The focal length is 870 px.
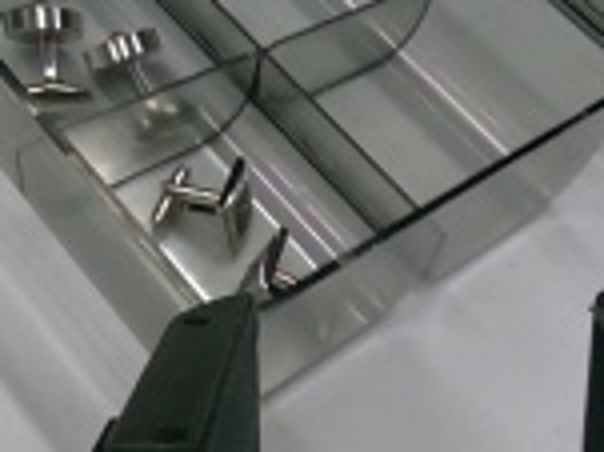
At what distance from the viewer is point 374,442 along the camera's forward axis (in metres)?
0.178

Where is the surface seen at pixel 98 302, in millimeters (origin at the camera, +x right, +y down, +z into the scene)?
(-43, 16, 185)

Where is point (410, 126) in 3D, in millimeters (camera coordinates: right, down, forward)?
(29, -26, 232)

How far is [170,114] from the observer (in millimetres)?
205

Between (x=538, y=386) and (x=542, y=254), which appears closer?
(x=538, y=386)

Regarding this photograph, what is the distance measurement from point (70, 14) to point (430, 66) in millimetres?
98

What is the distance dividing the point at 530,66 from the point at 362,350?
4.50 inches

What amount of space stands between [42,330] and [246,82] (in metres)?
0.072

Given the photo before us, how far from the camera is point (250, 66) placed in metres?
0.201

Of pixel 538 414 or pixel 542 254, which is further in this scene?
pixel 542 254

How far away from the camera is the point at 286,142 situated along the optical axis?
0.215 metres

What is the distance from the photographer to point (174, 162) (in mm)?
207

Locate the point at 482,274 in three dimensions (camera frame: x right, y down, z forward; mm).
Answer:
(44, 12, 210)

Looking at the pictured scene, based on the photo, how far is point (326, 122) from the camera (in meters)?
0.203

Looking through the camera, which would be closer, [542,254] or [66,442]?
[66,442]

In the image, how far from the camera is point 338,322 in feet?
0.570

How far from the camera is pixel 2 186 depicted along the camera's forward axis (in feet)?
0.646

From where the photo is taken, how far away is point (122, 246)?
6.07 inches

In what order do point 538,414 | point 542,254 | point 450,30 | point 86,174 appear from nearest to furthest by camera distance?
1. point 86,174
2. point 538,414
3. point 542,254
4. point 450,30

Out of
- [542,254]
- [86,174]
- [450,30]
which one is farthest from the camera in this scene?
[450,30]

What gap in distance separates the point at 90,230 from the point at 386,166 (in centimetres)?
8.4

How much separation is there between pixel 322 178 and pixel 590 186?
0.078 meters

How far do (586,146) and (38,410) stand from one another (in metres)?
0.134
